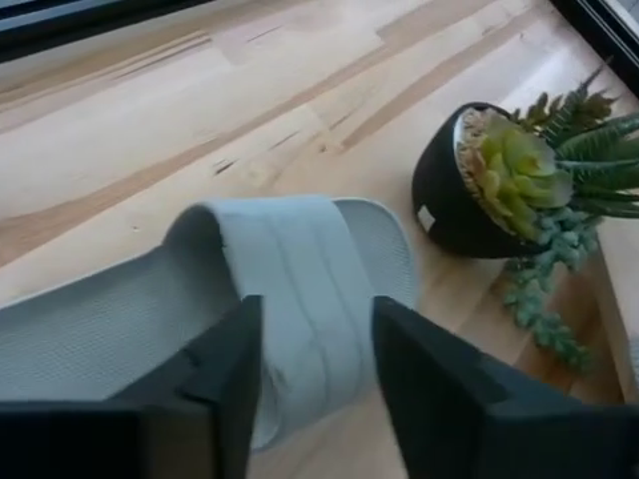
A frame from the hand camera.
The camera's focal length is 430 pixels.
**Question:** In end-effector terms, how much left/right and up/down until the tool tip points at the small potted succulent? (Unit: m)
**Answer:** Along its own axes, the gripper should go toward the small potted succulent by 0.120 metres right and 0.009 metres up.

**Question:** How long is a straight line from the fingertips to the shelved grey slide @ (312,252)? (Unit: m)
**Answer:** The Euclidean distance from the gripper fingertips to the shelved grey slide @ (312,252) is 0.073 metres.

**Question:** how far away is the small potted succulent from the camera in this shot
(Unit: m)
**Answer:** The range from the camera to the small potted succulent is 0.234 metres.

